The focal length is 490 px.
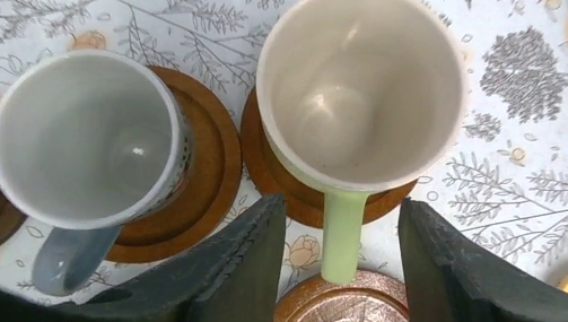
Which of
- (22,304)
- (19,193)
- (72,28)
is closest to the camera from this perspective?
(22,304)

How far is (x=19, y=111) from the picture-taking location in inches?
7.87

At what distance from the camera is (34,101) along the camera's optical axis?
8.00 inches

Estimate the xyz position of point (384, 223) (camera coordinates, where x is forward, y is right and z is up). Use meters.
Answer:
(0.283, 0.060, -0.037)

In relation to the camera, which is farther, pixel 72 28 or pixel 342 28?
pixel 72 28

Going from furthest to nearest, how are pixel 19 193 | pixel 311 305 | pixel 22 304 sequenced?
pixel 311 305 → pixel 19 193 → pixel 22 304

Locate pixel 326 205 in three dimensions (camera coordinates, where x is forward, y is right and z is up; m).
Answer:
(0.192, 0.017, -0.017)

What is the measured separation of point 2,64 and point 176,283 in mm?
265

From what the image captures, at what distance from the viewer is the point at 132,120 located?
0.855 feet

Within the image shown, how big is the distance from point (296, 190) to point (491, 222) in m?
0.121

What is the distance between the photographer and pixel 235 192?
0.908 feet

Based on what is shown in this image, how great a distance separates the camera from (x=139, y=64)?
0.195 meters

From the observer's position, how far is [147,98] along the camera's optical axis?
222 mm

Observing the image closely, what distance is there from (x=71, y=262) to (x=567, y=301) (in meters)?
0.190

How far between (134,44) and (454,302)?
0.867 ft

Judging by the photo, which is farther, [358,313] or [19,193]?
[358,313]

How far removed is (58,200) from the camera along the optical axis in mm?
203

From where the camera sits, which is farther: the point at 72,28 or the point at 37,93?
the point at 72,28

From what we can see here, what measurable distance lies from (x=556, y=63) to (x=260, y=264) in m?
0.271

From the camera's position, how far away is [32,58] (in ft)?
0.971

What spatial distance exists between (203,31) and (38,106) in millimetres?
118

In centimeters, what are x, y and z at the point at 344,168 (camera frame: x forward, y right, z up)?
(27.6, 3.6, -0.5)

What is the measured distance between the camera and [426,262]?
102 mm
